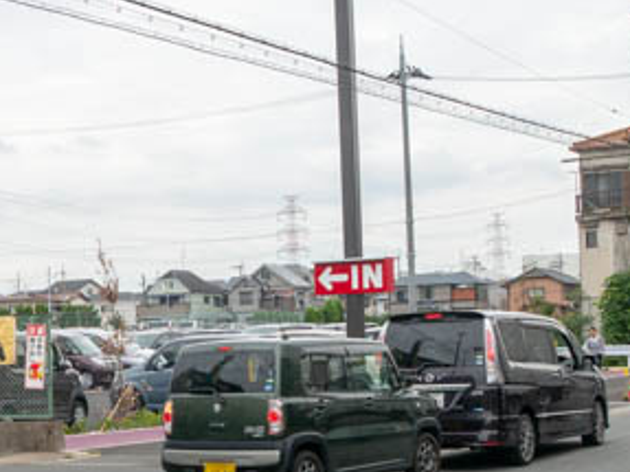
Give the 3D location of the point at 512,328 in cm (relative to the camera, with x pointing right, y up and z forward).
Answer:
(266, -128, 1744)

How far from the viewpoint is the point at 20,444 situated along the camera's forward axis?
1889 cm

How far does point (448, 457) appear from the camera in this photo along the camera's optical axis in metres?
18.6

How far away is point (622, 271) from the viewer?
6047 centimetres

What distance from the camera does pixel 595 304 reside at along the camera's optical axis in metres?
60.5

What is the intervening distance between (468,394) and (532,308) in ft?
173

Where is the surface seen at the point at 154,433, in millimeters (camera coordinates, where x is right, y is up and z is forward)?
(-2773, -3425, 21474)

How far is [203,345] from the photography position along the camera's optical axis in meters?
13.0

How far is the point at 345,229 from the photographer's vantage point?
23957 mm

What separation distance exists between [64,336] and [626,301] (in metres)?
33.3

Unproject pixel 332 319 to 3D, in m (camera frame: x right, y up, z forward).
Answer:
(1.02, -5.15, 77.39)

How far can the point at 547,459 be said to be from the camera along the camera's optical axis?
17.9 m

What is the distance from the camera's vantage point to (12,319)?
755 inches

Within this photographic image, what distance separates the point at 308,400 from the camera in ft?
42.2

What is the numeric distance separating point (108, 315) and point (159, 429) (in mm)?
3533
